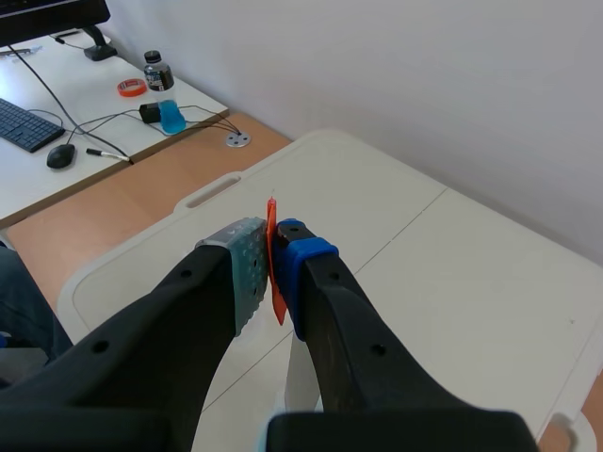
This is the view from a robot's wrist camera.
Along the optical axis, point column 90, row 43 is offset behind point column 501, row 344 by 41.7 inches.
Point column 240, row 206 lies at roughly 22.6 inches from the camera.
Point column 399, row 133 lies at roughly 30.0 inches from the camera.
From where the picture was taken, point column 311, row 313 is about 3.8 inches away.
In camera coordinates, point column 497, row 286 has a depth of 18.5 inches.
